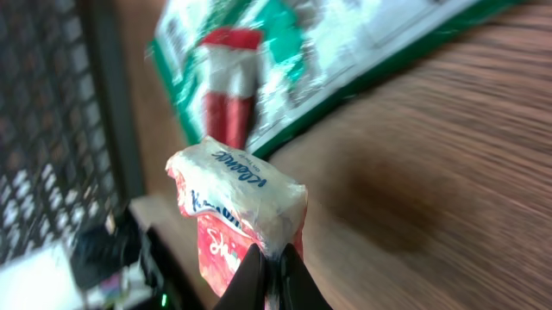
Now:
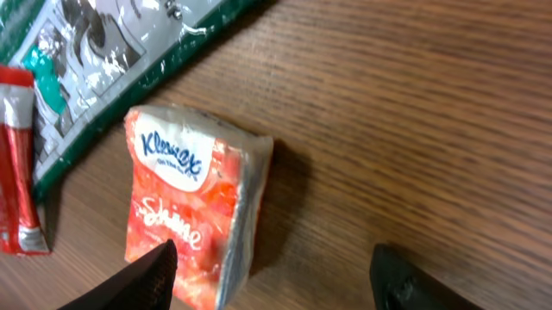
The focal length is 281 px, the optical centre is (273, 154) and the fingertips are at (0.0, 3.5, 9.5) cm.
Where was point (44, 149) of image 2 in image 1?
[263, 123]
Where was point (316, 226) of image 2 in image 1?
out of view
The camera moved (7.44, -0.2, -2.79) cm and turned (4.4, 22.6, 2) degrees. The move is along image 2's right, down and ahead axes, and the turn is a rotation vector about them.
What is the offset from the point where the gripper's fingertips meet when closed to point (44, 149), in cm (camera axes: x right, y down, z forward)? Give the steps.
In image 1: (263, 123)
Lens distortion: small
Corrected for the turn = (263, 123) rotated by (-4.4, -22.6, -2) degrees = (144, 145)
Disparity in x = 144 - 44 = 100 px
Pixels from centre = 144 - 273 = -129 px
Depth = (focal length · move right - pixels from centre · move ahead) / disparity = (281 · 7.44 - (-129) · (-2.79)) / 100 = (2090.64 - 359.91) / 100 = 1730.73 / 100 = 17.3 cm
Right of the camera ≈ -14.3 cm
Down from the camera ≈ -0.3 cm
Offset = (right, down, depth) - fingertips = (-14.3, -0.3, 17.3) - (0.0, 3.5, 9.5) = (-14.3, -3.8, 7.8) cm
Between the fingers? no
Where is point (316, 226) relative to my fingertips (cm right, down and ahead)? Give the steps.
In image 1: out of view, so can't triangulate
Depth ≈ 10.9 cm
Right of the camera = (x - centre x) · depth / focal length = (316 - 273) · 10.9 / 281 = 1.7 cm
Down from the camera = (y - centre y) · depth / focal length = (226 - 154) · 10.9 / 281 = 2.8 cm
Offset = (right, down, depth) - fingertips = (1.7, 2.8, 10.9) - (0.0, 3.5, 9.5) = (1.7, -0.7, 1.4) cm
Between the fingers? no
